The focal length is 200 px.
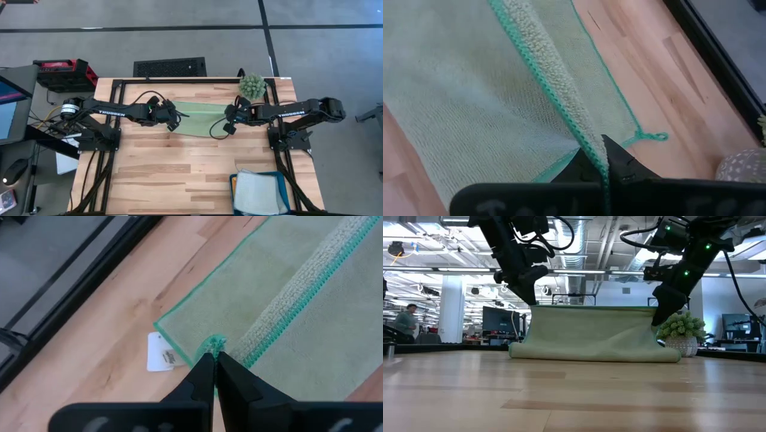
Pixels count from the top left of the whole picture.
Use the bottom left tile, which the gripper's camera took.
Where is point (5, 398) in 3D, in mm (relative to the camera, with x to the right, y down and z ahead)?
(-275, 110, 301)

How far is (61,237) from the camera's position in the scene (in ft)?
5.666

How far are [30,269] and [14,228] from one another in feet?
2.003

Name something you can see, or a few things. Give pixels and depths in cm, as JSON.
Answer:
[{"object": "white tag", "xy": [160, 353], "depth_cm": 25.2}]

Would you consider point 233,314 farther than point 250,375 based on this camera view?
Yes

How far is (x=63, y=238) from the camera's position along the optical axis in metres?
1.714

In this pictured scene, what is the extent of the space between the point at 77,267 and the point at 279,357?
1.762 metres

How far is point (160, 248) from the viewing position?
0.988 feet

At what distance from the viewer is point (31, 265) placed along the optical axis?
68.00 inches

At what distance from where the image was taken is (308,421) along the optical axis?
0.035 metres

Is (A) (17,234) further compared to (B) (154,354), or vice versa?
(A) (17,234)

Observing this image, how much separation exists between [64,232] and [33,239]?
34.3cm

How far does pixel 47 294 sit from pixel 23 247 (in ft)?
2.042

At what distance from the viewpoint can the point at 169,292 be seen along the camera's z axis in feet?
0.902

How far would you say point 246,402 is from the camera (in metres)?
0.058

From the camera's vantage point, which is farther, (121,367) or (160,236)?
(160,236)

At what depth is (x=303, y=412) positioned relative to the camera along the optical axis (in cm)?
3.4

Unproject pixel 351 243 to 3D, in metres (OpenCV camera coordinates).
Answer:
(0.111, -0.056, 0.138)
